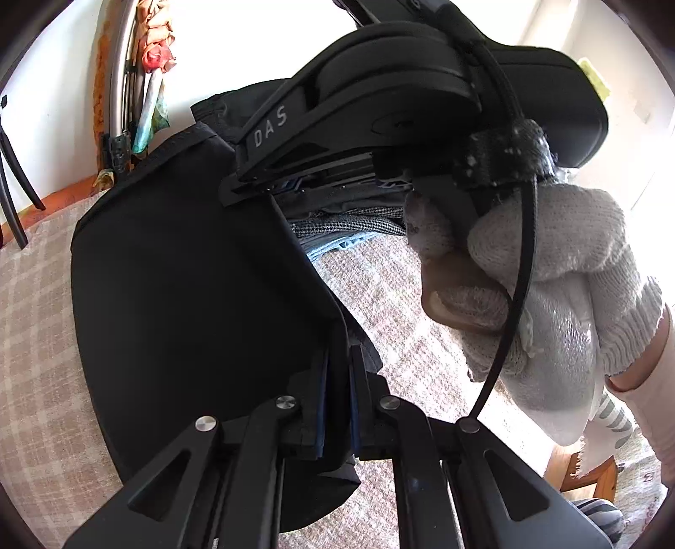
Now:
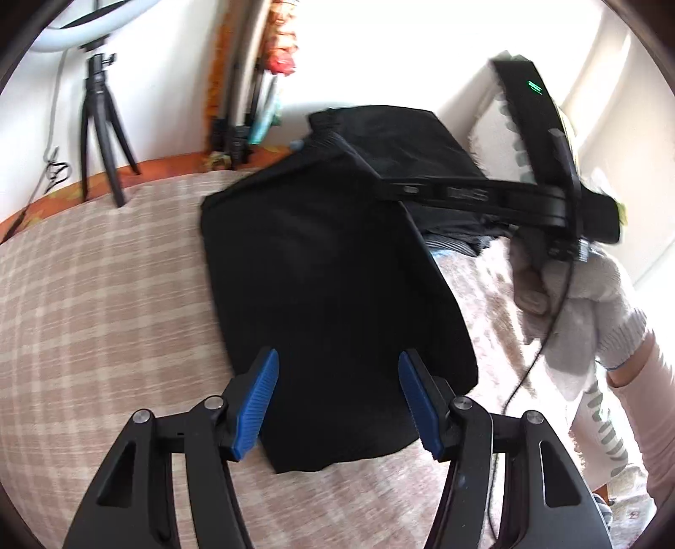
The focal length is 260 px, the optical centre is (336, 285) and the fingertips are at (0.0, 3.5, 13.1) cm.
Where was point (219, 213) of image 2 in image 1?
[84, 240]
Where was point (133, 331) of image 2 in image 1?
[28, 382]
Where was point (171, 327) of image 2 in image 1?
[55, 375]
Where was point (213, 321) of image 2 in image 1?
[84, 365]
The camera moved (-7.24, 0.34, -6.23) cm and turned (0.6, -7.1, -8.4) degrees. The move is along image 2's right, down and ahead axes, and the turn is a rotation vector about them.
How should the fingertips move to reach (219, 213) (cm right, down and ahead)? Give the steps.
Match in image 1: (84, 240)
Lens distortion: too large to triangulate
Estimated depth ≈ 21.8 cm
Right of the camera ≈ -10.9 cm
Down from the camera ≈ -6.7 cm
Offset = (right, down, depth) − fingertips = (-10.9, -6.7, 21.8) − (0.0, 3.5, 13.1) = (-10.9, -10.2, 8.7) cm
Between the fingers? no
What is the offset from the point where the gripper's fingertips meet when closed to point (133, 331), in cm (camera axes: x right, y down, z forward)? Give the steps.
Match in image 1: (28, 382)
Lens distortion: too large to triangulate
Estimated depth ≈ 16.7 cm
Right of the camera ≈ -17.2 cm
Down from the camera ≈ 3.9 cm
Offset = (right, down, depth) − fingertips = (-17.2, 3.9, 16.7) − (0.0, 3.5, 13.1) = (-17.2, 0.4, 3.6) cm
Between the fingers? no
